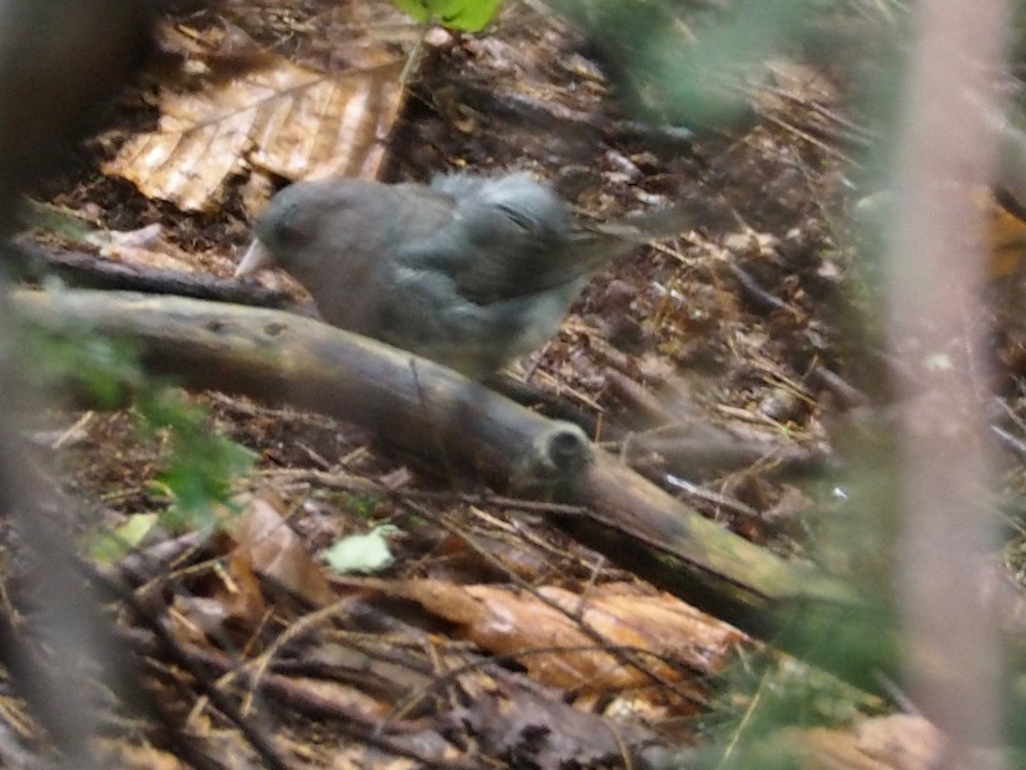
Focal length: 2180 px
Wider than 2.2 centimetres? I mean the fallen leaf near (266, 126). -> yes
Determine whether the bird near (446, 261) is wider than 10 centimetres. -> no
If you measured the longest edge of the bird near (446, 261) and of the fallen leaf near (266, 126), which would be greater? -> bird
What's the distance to the dry brown leaf near (569, 641) from the camera position (cm)? -> 61.8
Which is more close to camera, the dead wood stick near (482, 450) or the bird near (446, 261)? -> dead wood stick
